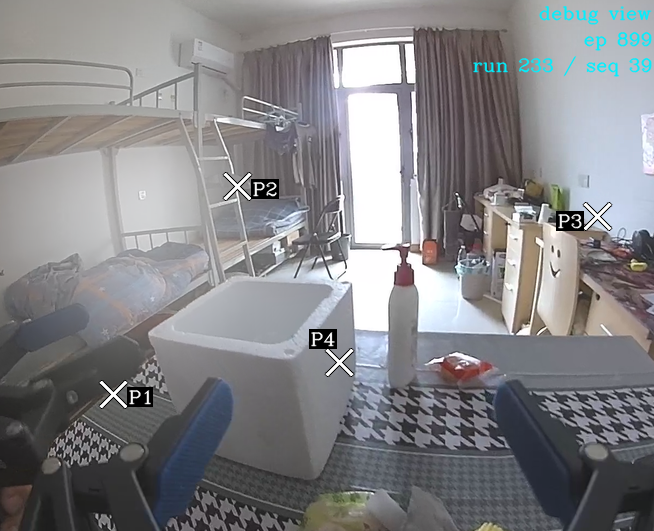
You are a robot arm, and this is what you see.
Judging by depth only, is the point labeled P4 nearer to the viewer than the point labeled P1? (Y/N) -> Y
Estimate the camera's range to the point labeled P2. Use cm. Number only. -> 212.8
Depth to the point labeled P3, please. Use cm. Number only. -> 152.1
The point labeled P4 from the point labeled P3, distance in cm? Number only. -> 203.0
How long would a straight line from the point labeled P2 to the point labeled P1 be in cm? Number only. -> 185.2
